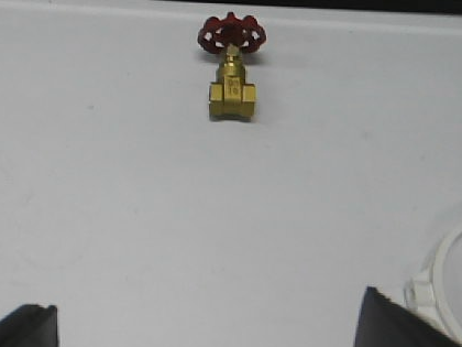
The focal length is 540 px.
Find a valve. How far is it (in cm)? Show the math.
Location: (230, 36)
Edge pixels: (229, 115), (233, 12)
Span in pixels = √((233 - 229)² + (115 - 12)²) = 103 px
True span ≈ 7.5 cm
Depth = focal length · true span / span in pixels = 540 · 7.5 / 103 = 39.3 cm
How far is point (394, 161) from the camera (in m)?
0.41
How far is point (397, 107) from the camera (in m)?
0.43
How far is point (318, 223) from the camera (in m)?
0.38
